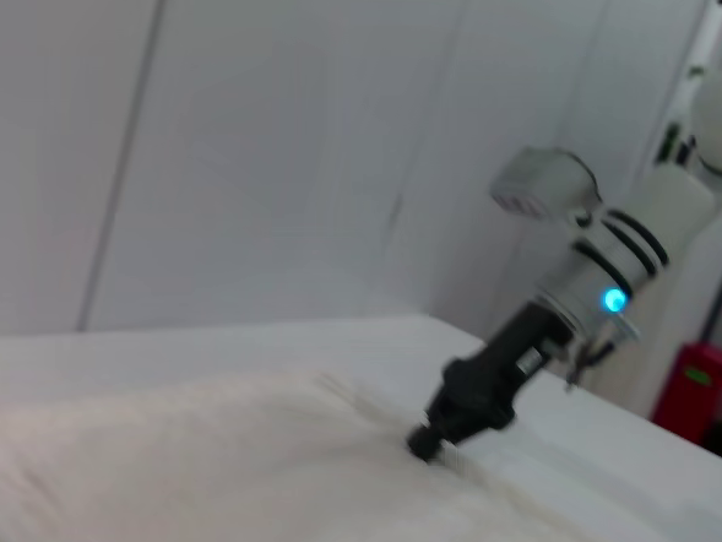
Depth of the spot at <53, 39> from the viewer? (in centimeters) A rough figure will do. 48 centimeters
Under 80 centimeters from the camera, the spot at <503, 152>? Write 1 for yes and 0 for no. 0
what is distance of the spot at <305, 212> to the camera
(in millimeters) 726 millimeters
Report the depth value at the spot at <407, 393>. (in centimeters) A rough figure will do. 69 centimeters
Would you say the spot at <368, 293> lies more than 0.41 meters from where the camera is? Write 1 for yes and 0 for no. 1
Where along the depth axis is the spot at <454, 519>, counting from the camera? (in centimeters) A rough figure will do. 49 centimeters
